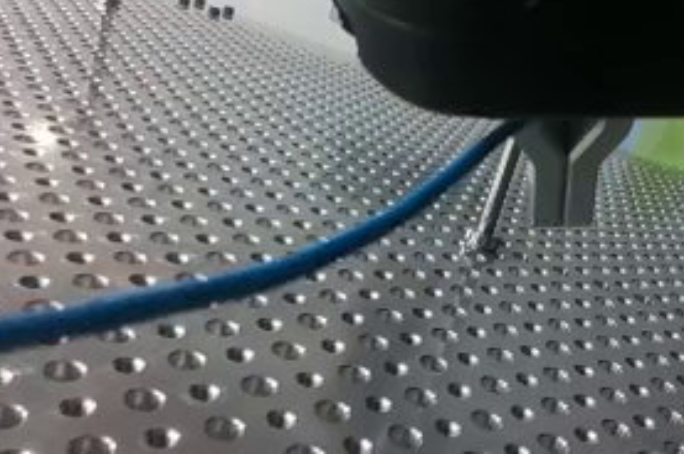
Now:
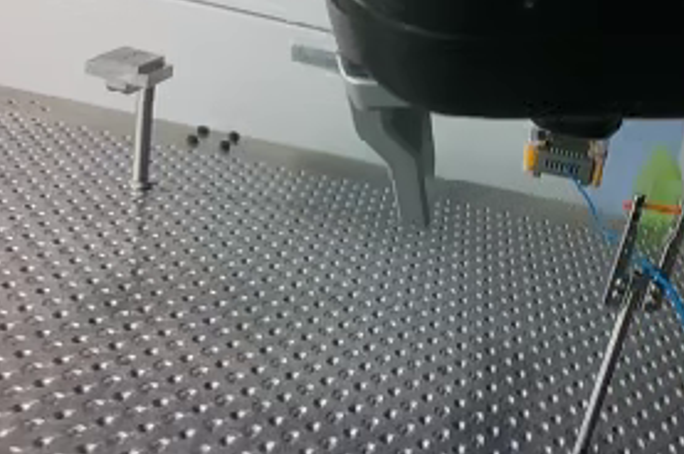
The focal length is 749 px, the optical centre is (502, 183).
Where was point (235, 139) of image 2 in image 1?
[230, 12]
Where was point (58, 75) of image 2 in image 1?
hidden
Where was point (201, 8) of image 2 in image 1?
out of view
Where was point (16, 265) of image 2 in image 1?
out of view
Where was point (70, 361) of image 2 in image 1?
out of view
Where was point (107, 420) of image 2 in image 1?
out of view
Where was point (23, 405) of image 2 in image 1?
out of view
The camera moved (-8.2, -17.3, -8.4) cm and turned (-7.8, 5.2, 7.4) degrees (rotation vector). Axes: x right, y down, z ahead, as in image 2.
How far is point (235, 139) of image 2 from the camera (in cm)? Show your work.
In image 1: (230, 12)
Lens distortion: small
With the camera's turn undone = (230, 12) rotated by (7.8, -5.2, -7.4) degrees = (109, -64)
Shift in y = -64 - 139 = -203 px
Pixels from centre = -64 - 183 = -247 px
Depth = (focal length * move down - pixels from centre * move ahead) / shift = (749 * (-17.3) - (-247) * (-8.4)) / (-203) = (-12957.7 - 2074.8) / (-203) = -15032.5 / (-203) = 74.1 cm
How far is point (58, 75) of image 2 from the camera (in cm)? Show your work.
In image 1: hidden, so can't triangulate
Depth ~ 119.6 cm
